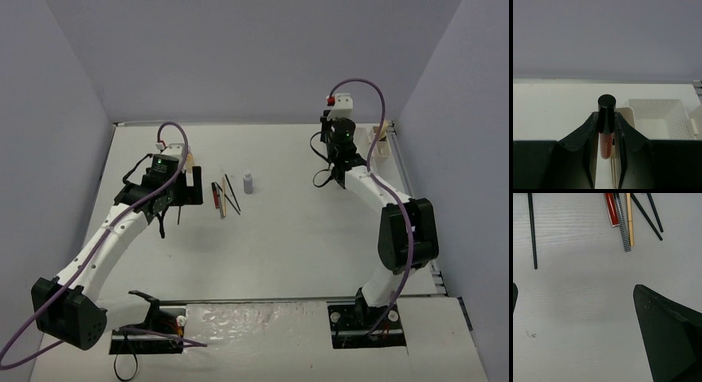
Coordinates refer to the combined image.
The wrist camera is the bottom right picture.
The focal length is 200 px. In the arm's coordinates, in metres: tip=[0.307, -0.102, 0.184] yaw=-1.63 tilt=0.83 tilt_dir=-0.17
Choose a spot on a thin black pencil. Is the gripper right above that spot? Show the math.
Thin black pencil: pixel (531, 216)
Going straight down, the gripper lands at: (567, 269)
Gap right in the image ≈ -0.055 m
Gap up in the image ≈ 0.081 m
Image right, in the arm's axes = (cos(yaw), sin(yaw)) = (cos(-1.63), sin(-1.63)) = (-0.059, -0.998)
Image up, in the arm's axes = (-sin(yaw), cos(yaw)) = (0.998, -0.059)
Move = gap right × image right + gap up × image up = -0.055 × (-0.059, -0.998) + 0.081 × (0.998, -0.059) = (0.084, 0.050) m
Target = tip + move = (0.307, -0.102) + (0.084, 0.050) = (0.391, -0.052) m
Distance to move = √(0.084² + 0.050²) = 0.098 m
Lined up (within 0.02 m)? 0.098 ≥ 0.02, so no
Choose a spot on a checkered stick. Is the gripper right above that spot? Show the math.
Checkered stick: pixel (622, 216)
Going straight down, the gripper lands at: (567, 269)
Gap right in the image ≈ 0.083 m
Gap up in the image ≈ 0.082 m
Image right, in the arm's axes = (cos(yaw), sin(yaw)) = (cos(-1.63), sin(-1.63)) = (-0.059, -0.998)
Image up, in the arm's axes = (-sin(yaw), cos(yaw)) = (0.998, -0.059)
Move = gap right × image right + gap up × image up = 0.083 × (-0.059, -0.998) + 0.082 × (0.998, -0.059) = (0.077, -0.088) m
Target = tip + move = (0.307, -0.102) + (0.077, -0.088) = (0.384, -0.190) m
Distance to move = √(0.077² + (-0.088)²) = 0.117 m
Lined up (within 0.02 m)? 0.117 ≥ 0.02, so no
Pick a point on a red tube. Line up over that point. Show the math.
Red tube: pixel (610, 198)
Going straight down, the gripper lands at: (567, 269)
Gap right in the image ≈ 0.065 m
Gap up in the image ≈ 0.108 m
Image right, in the arm's axes = (cos(yaw), sin(yaw)) = (cos(-1.63), sin(-1.63)) = (-0.059, -0.998)
Image up, in the arm's axes = (-sin(yaw), cos(yaw)) = (0.998, -0.059)
Move = gap right × image right + gap up × image up = 0.065 × (-0.059, -0.998) + 0.108 × (0.998, -0.059) = (0.104, -0.071) m
Target = tip + move = (0.307, -0.102) + (0.104, -0.071) = (0.411, -0.173) m
Distance to move = √(0.104² + (-0.071)²) = 0.126 m
Already lined up (within 0.02 m)? 0.126 ≥ 0.02, so no
